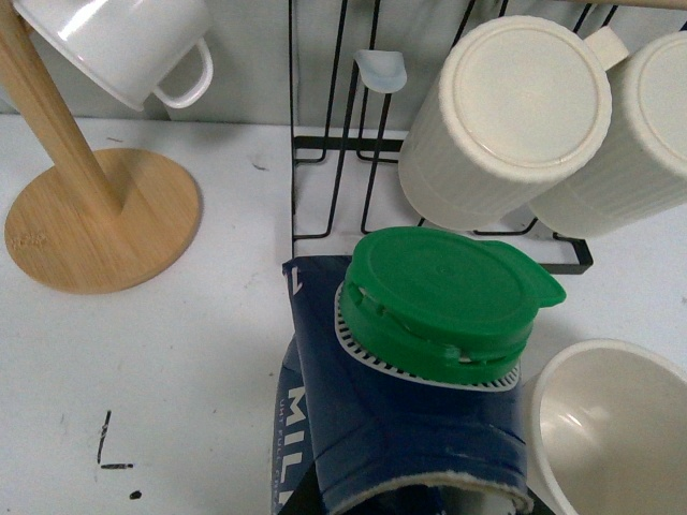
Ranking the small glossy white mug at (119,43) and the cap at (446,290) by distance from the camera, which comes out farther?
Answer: The small glossy white mug is deeper.
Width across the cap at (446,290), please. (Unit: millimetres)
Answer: Looks like 32 millimetres.
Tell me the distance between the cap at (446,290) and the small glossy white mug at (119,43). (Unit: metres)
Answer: I get 0.21 metres.
